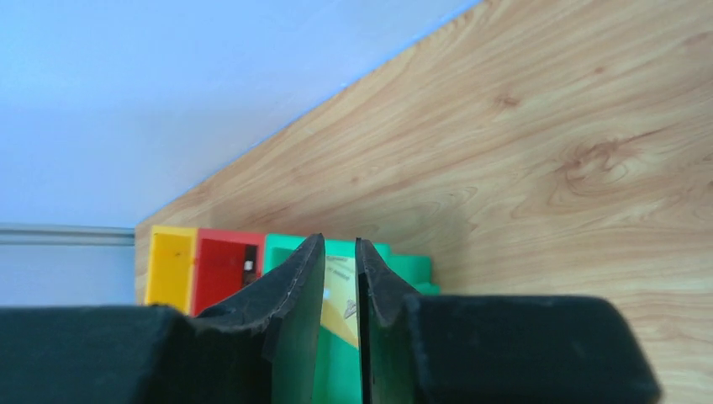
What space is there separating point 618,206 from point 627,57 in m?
0.092

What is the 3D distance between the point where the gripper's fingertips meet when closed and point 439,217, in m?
0.157

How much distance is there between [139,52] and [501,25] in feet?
0.925

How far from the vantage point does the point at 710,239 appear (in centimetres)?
18.8

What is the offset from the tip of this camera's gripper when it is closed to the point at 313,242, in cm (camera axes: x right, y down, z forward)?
(-0.9, -0.2, -1.4)

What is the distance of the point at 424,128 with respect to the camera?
30.7cm

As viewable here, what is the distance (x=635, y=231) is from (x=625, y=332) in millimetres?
224

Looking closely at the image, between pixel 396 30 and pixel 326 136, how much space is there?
0.414 ft

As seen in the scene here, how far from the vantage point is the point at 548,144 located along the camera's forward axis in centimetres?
24.3

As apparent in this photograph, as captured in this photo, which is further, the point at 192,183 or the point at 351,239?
the point at 192,183

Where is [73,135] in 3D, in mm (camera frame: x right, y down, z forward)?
(-294, -68, 375)

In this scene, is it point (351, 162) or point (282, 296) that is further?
point (351, 162)

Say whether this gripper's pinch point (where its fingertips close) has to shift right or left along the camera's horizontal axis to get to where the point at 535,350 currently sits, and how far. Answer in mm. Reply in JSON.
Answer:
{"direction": "right", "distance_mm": 22}

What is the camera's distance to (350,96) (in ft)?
1.200

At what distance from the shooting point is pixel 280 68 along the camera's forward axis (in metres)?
0.326

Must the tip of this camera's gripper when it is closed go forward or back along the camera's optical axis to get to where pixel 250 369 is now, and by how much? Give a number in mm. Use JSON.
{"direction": "back", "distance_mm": 95}

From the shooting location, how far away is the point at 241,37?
0.284 metres

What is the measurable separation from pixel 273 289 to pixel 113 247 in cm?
77.2

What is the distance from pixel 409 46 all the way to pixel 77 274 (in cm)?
70.2

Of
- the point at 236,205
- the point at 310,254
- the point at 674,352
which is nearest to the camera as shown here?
the point at 310,254

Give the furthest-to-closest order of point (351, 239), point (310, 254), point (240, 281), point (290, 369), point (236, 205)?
1. point (236, 205)
2. point (240, 281)
3. point (351, 239)
4. point (310, 254)
5. point (290, 369)

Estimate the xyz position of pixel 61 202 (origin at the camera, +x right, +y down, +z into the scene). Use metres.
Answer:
(-0.438, 0.004, 0.537)

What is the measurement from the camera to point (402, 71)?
327 millimetres

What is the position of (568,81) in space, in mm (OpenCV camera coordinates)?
(144, -79, 239)

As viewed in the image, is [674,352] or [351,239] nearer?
[674,352]

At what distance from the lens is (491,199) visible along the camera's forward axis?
263 millimetres

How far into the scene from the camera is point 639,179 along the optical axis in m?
0.209
